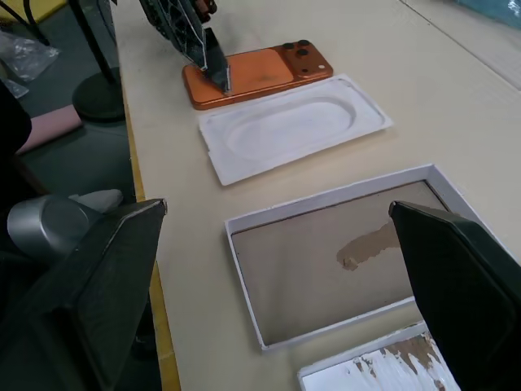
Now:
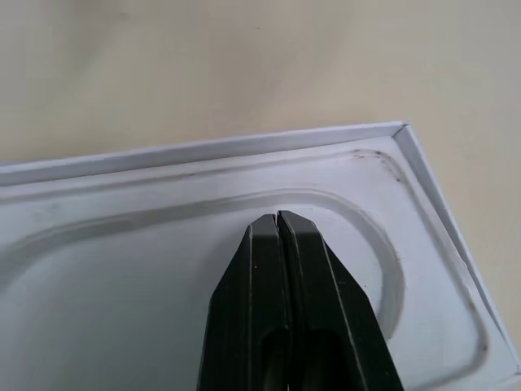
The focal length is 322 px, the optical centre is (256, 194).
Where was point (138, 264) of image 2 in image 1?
[325, 195]
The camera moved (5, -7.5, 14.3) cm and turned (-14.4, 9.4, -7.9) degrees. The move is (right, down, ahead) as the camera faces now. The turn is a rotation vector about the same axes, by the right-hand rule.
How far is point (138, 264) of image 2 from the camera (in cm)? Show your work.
Match in image 1: (325, 195)
Lens distortion: small
Without the rotation = (325, 195) rotated by (14.4, -9.4, 7.9) degrees = (277, 119)
Disparity in y = 119 − 264 = -145 px
Pixels from centre = 119 − 194 = -75 px
Depth = (focal length × move down − pixels from centre × move ahead) / disparity = (322 × (-7.5) − (-75) × 14.3) / (-145) = (-2415 − (-1072.5)) / (-145) = -1342.5 / (-145) = 9.3 cm
